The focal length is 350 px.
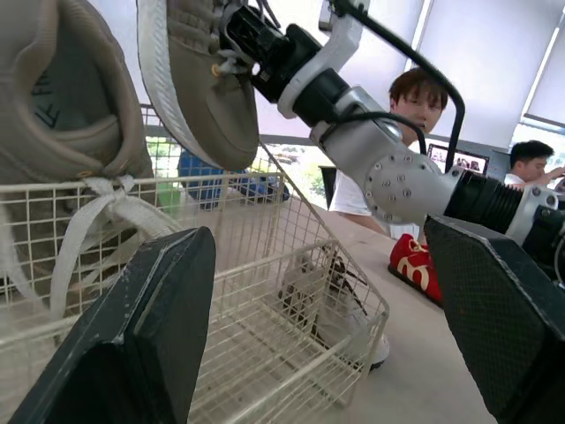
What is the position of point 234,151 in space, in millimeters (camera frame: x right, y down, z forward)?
(-42, -47, 287)

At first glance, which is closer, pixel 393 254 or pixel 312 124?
pixel 312 124

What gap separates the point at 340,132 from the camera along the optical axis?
288 mm

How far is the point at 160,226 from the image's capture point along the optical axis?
8.70 inches

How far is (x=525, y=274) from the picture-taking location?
64 millimetres

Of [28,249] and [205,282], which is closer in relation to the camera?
[205,282]

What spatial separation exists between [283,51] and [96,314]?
255 millimetres

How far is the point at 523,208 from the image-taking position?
0.823ft

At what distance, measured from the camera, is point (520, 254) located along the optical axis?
0.223ft

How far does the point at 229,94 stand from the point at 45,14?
0.428ft

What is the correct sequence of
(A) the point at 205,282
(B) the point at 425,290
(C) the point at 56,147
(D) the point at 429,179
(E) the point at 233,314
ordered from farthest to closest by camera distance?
(B) the point at 425,290, (E) the point at 233,314, (D) the point at 429,179, (C) the point at 56,147, (A) the point at 205,282

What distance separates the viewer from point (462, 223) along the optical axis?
9.0 cm

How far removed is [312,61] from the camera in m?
0.27

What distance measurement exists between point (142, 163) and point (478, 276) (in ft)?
0.75

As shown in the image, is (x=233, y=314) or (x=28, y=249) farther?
(x=233, y=314)

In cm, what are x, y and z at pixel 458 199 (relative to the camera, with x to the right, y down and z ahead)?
(13.0, -0.7, 26.6)

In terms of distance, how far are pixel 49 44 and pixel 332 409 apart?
1.080 ft

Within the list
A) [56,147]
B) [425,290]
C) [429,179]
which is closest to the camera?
[56,147]

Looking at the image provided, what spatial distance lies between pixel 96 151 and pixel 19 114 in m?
0.04

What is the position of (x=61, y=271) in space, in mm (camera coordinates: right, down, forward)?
(-128, 36, 197)

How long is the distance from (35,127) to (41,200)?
0.04 meters

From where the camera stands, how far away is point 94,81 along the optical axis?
0.709ft

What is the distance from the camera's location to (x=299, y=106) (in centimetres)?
28.6
